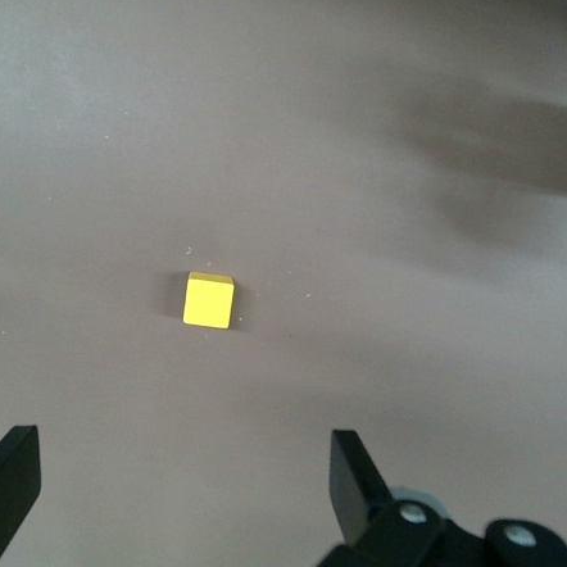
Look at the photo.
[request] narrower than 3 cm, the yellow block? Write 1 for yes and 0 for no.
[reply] 0
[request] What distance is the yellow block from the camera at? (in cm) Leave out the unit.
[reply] 53.5
